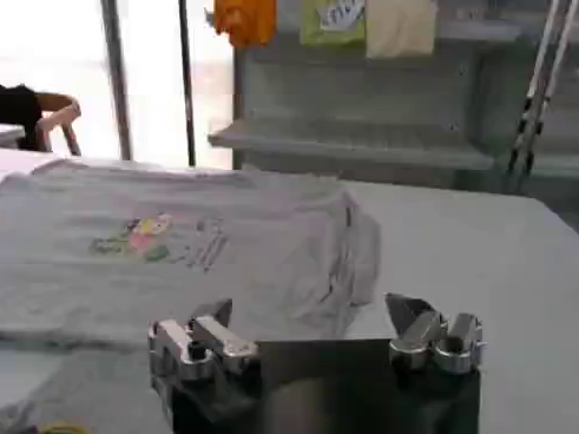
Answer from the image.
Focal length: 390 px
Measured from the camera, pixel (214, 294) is 0.378 metres away.
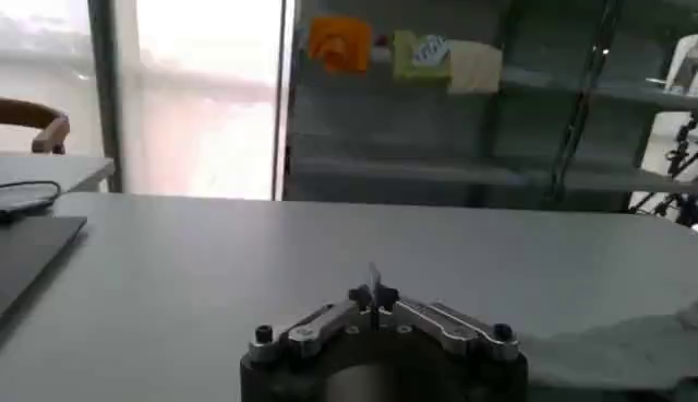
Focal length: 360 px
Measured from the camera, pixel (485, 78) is 1.182 metres away.
